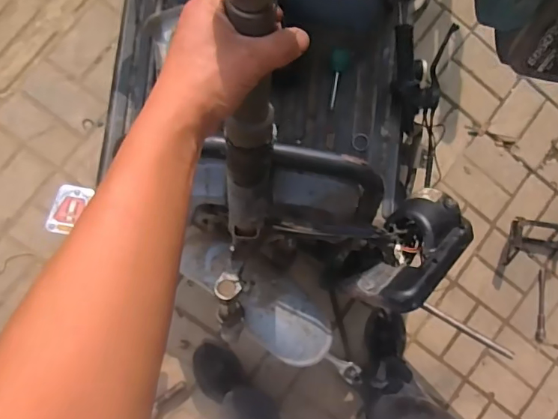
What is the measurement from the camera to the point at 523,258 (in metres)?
1.213

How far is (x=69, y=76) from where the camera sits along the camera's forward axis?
1.178 meters

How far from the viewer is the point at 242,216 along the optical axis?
1.902 feet

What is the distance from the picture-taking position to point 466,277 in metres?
1.220

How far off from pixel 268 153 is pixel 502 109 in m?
1.022

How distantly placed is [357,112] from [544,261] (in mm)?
741

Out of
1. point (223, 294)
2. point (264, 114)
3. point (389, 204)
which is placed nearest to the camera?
point (264, 114)

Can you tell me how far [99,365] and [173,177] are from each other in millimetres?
117

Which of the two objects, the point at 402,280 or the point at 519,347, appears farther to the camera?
the point at 519,347

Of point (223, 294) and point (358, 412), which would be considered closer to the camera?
point (223, 294)

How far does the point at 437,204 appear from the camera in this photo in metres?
0.786

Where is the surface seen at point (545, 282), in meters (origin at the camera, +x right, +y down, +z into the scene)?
(0.750, 0.207, 1.213)

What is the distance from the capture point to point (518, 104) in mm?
1223

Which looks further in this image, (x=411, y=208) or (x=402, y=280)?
(x=411, y=208)

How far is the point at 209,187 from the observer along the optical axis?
2.200 ft

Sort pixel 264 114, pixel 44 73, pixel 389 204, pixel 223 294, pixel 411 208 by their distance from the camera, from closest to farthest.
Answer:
1. pixel 264 114
2. pixel 223 294
3. pixel 411 208
4. pixel 389 204
5. pixel 44 73

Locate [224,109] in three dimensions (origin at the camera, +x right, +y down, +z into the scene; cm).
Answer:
(-3.7, -6.9, 32.4)

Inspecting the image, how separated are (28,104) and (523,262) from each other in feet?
4.404

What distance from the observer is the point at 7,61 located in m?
1.174

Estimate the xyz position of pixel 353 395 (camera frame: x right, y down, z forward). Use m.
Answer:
(0.200, 0.492, 1.184)

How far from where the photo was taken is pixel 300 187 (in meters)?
0.655

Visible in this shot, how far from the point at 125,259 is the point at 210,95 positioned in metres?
0.123

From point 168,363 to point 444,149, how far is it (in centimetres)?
91.3
